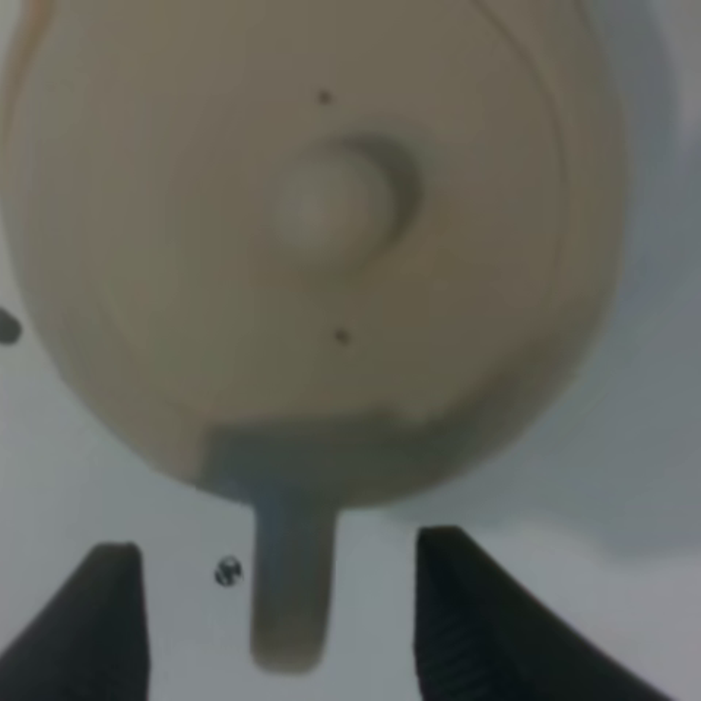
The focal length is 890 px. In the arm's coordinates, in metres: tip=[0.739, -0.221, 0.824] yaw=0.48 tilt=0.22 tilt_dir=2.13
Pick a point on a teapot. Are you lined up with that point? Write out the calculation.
Teapot: pixel (303, 219)
Spot straight below the gripper: (251, 435)
Offset right in the picture ≈ 0.009 m
Offset up in the picture ≈ 0.046 m
Picture right, in the arm's axes = (cos(yaw), sin(yaw)) = (cos(0.48), sin(0.48)) = (0.887, 0.462)
Picture up, in the arm's axes = (-sin(yaw), cos(yaw)) = (-0.462, 0.887)
Move = offset right × picture right + offset up × picture up = 0.009 × (0.887, 0.462) + 0.046 × (-0.462, 0.887) = (-0.013, 0.045) m
New position = tip + move = (0.739, -0.221) + (-0.013, 0.045) = (0.726, -0.176) m
Distance to move = √((-0.013)² + 0.045²) = 0.047 m
Lined up (within 0.02 m)? 0.047 ≥ 0.02, so no
